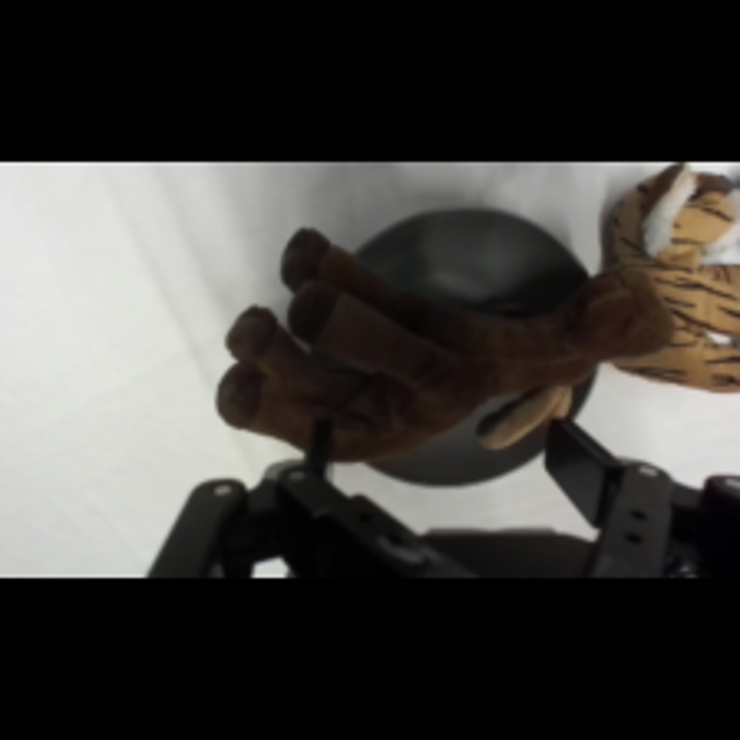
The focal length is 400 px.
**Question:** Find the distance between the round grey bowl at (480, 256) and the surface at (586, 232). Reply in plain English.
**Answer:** That's roughly 8.0 centimetres.

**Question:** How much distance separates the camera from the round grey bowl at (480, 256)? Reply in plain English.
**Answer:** Approximately 25.9 centimetres.

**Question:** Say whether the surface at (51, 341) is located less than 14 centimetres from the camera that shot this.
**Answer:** No.

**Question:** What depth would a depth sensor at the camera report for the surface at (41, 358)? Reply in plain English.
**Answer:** Estimated at 29.6 centimetres.

